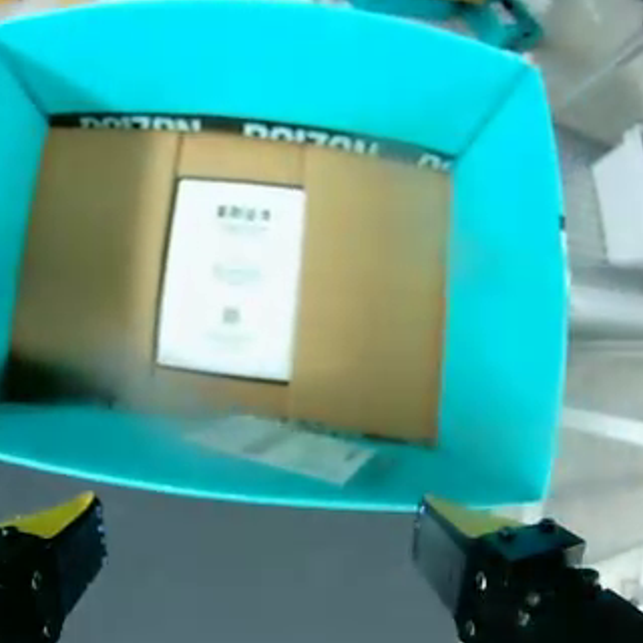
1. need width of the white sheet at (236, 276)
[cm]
11.1cm
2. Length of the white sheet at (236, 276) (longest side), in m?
0.163m
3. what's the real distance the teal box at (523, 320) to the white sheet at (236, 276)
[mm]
221mm
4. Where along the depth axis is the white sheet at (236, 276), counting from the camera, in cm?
34.3cm
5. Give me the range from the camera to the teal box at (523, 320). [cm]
23.5cm
